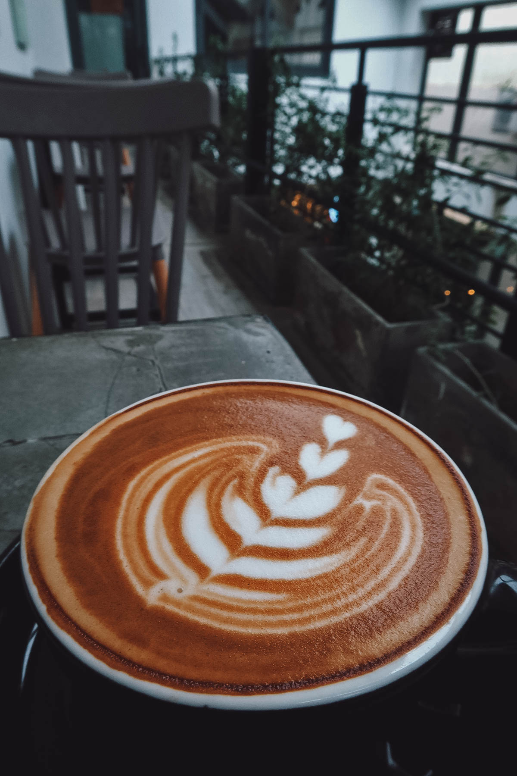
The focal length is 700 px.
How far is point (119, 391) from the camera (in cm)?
75.3
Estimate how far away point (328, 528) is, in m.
0.479
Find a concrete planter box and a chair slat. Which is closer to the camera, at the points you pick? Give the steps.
Concrete planter box: pixel (358, 332), depth ≈ 182.5 cm
Chair slat: pixel (35, 235), depth ≈ 119.0 cm
Depths: 119.0 < 182.5
Closer to the camera: chair slat
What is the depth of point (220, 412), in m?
0.572
